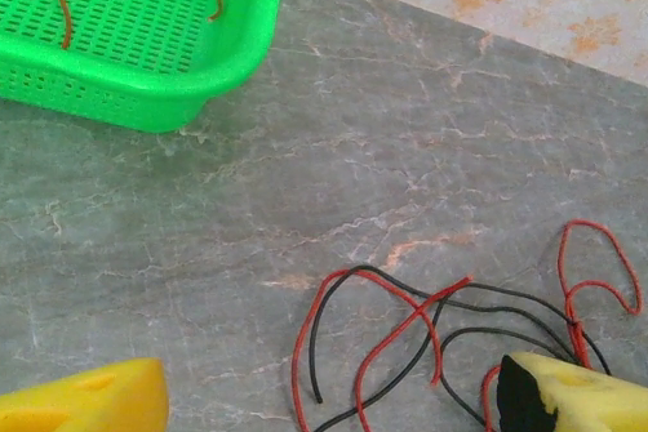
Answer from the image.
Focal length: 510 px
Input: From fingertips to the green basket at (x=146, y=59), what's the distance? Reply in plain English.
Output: The straight-line distance between the gripper tips and the green basket at (x=146, y=59) is 0.337 metres.
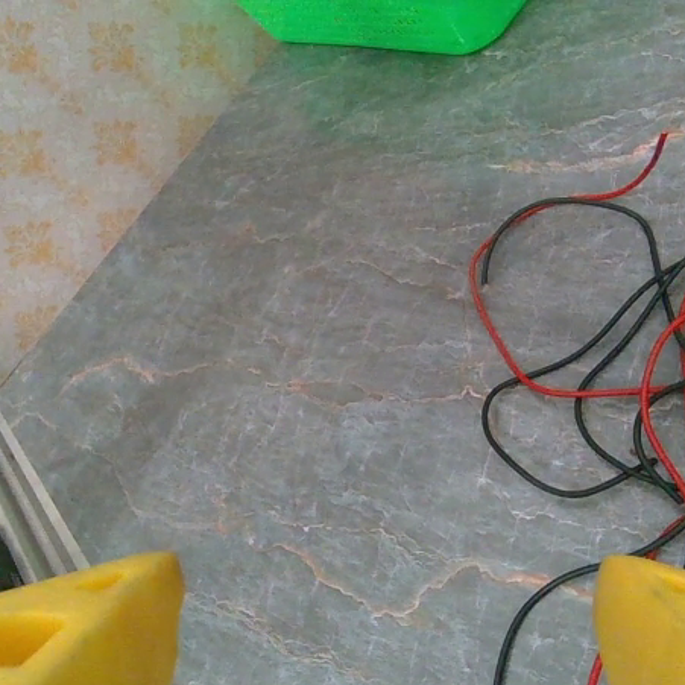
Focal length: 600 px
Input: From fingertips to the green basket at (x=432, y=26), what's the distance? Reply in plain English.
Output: The straight-line distance between the gripper tips and the green basket at (x=432, y=26) is 0.448 metres.
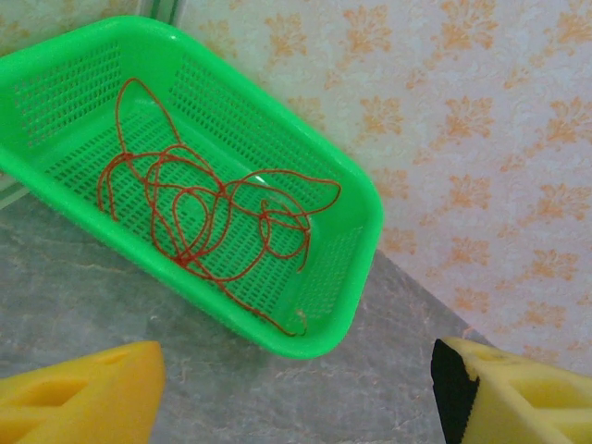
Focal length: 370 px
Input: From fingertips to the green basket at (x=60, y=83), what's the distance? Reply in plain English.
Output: The straight-line distance between the gripper tips and the green basket at (x=60, y=83) is 0.376 metres.
